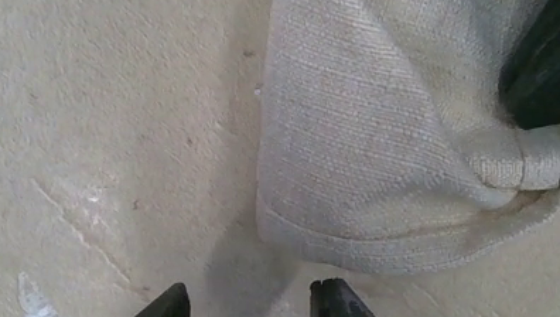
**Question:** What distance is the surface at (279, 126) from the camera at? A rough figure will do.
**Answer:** 14 cm

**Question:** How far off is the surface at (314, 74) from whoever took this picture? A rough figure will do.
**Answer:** 13 cm

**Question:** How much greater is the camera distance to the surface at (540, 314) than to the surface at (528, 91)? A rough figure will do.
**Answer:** 4 cm

